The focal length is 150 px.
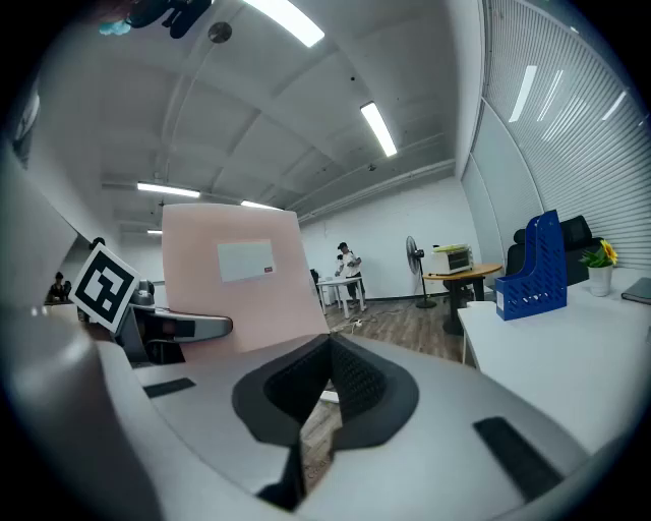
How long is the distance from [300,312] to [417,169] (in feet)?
11.82

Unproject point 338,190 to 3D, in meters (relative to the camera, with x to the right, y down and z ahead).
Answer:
(0.224, -1.796, 3.942)

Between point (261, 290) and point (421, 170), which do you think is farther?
point (421, 170)

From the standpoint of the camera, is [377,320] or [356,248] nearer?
[377,320]

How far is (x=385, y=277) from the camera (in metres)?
3.55

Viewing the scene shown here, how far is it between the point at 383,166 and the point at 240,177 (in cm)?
342.5

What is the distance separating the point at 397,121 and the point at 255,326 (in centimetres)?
336.0

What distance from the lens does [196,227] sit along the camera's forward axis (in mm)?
178

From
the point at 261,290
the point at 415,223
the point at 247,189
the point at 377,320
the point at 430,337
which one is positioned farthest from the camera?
the point at 247,189

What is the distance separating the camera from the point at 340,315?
121.84 inches

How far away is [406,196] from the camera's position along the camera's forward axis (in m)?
3.19

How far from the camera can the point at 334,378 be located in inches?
3.78

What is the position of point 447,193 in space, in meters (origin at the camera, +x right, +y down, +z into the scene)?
(2.512, -1.369, 2.700)

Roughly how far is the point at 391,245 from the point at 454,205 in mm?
1661

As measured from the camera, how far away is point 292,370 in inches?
2.72

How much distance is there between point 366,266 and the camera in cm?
378.4

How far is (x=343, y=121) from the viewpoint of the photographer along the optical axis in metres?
2.24

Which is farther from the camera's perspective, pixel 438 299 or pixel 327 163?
pixel 327 163

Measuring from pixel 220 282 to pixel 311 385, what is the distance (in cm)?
18.1

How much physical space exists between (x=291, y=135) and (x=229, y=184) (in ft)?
6.67

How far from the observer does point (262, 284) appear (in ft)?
0.76

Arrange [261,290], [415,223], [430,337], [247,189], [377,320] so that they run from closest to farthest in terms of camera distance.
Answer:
[261,290] → [430,337] → [377,320] → [415,223] → [247,189]

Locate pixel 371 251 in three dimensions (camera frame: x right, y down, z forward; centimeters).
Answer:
(102.9, -14.1, 370.4)
